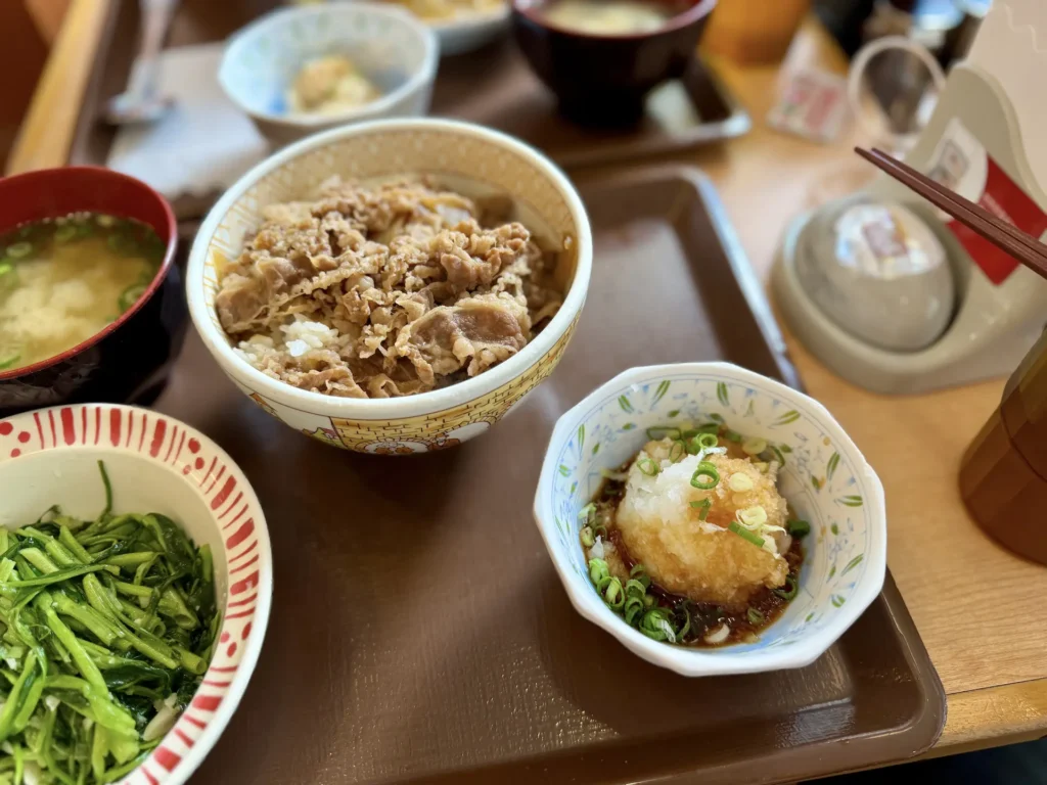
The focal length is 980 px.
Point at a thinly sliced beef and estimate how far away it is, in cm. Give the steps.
Pixel: (385, 291)
Edges: (216, 301), (552, 278)
Span in pixels = √((552 − 216)² + (301 − 278)²) = 337 px
Actual span ≈ 12.2 cm
Depth = focal length × actual span / span in pixels = 980 × 12.2 / 337 = 35.5 cm
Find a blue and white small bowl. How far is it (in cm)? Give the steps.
Pixel: (801, 481)
Edges: (559, 422), (882, 579)
Span in pixels = √((882 − 559)² + (579 − 422)²) = 359 px
Actual span ≈ 12.2 cm
Depth = focal length × actual span / span in pixels = 980 × 12.2 / 359 = 33.3 cm
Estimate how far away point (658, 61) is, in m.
0.490
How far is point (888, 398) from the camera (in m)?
0.405
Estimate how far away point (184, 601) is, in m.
0.332
